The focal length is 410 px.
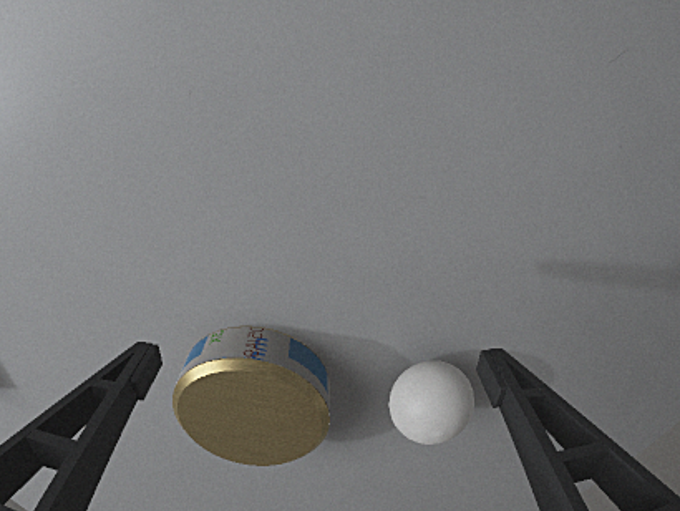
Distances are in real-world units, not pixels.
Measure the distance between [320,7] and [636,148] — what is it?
17.7 cm

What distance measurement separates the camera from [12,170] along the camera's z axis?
0.171 metres

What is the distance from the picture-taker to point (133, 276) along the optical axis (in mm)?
200

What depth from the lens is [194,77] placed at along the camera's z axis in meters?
0.159

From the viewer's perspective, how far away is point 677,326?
23.5cm

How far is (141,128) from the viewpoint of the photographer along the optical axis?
16.7 cm

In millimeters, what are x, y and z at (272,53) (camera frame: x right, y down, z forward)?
(-28, -84, 157)

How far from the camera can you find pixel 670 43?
0.499 ft

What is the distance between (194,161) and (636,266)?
0.256m

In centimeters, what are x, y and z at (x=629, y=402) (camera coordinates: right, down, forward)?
(23.6, 12.3, 26.6)

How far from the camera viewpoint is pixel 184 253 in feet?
0.640

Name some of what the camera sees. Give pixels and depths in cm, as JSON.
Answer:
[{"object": "ball", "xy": [432, 402], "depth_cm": 19.1}, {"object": "can", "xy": [252, 397], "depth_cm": 19.1}]

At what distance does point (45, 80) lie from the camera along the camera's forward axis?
0.153 m

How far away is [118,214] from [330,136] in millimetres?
112

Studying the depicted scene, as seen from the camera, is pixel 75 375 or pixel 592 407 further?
pixel 592 407

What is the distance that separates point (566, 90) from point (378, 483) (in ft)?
0.947
